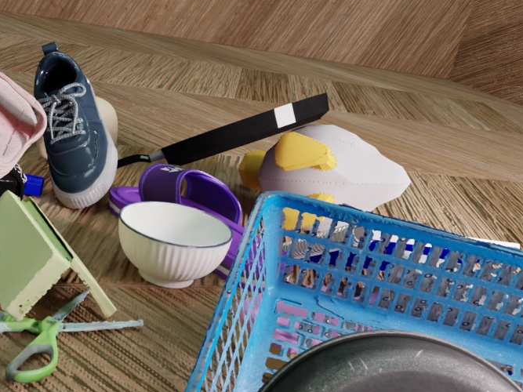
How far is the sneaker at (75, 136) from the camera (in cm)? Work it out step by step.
Opposite edges: (55, 42), (72, 209)
Actual size across the line of sight: about 21.3 cm
Apparent size = sqrt((72 - 55)^2 + (209 - 42)^2) = 168 px
Focal length: about 720 px
Depth = focal length * actual size / apparent size = 720 * 21.3 / 168 = 91.3 cm
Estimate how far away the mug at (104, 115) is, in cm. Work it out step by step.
Opposite edges: (36, 142), (118, 124)
Actual size across the line of sight: about 12.0 cm
Apparent size = sqrt((118 - 36)^2 + (142 - 124)^2) = 84 px
Depth = focal length * actual size / apparent size = 720 * 12.0 / 84 = 102.9 cm
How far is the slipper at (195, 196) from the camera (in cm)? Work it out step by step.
Opposite edges: (110, 189), (234, 262)
Actual size across the line of sight: about 16.9 cm
Apparent size = sqrt((234 - 110)^2 + (262 - 189)^2) = 144 px
Depth = focal length * actual size / apparent size = 720 * 16.9 / 144 = 84.5 cm
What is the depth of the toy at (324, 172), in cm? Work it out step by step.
Opposite edges: (244, 154), (410, 182)
Actual size across the line of sight: about 22.9 cm
Apparent size = sqrt((410 - 244)^2 + (182 - 154)^2) = 168 px
Depth = focal length * actual size / apparent size = 720 * 22.9 / 168 = 98.1 cm
